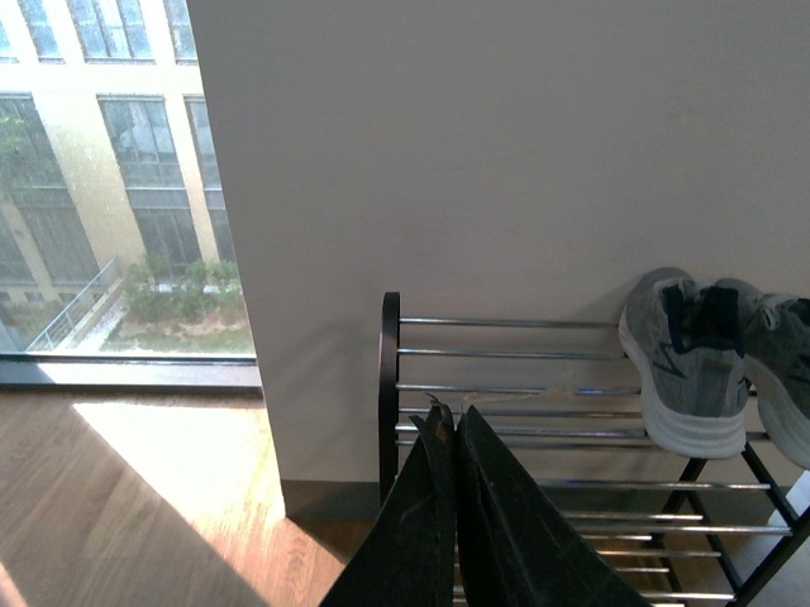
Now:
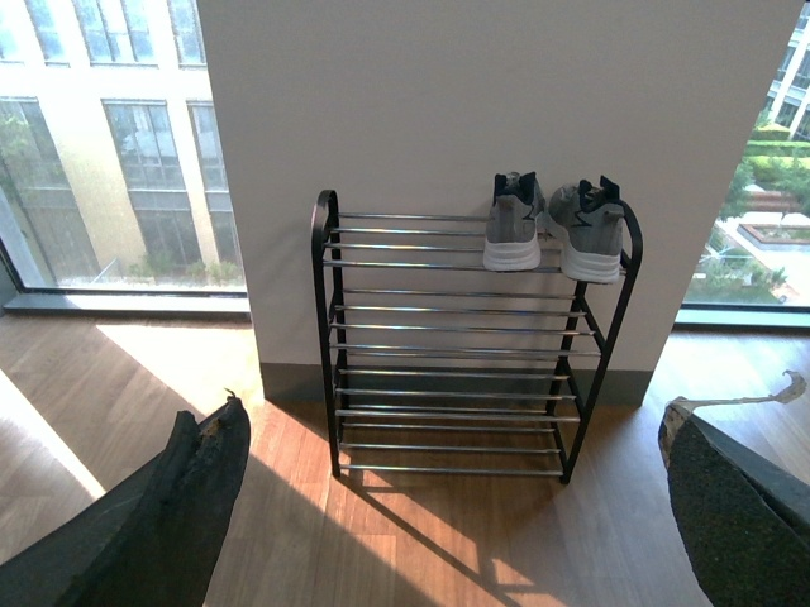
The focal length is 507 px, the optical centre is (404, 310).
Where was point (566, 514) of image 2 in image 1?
hidden
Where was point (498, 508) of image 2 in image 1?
hidden
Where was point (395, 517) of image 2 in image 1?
hidden
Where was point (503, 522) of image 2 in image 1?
hidden
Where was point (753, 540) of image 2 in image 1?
on the gripper
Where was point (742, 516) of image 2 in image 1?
on the gripper
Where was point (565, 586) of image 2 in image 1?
out of view
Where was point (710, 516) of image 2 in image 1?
on the gripper
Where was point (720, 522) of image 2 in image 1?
on the gripper
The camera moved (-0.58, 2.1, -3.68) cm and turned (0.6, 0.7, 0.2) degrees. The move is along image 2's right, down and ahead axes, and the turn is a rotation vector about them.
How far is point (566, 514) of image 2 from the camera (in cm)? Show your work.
In image 1: hidden, so can't triangulate
Depth ~ 90.6 cm
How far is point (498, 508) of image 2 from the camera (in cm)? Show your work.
In image 1: hidden, so can't triangulate
Depth ~ 91.3 cm
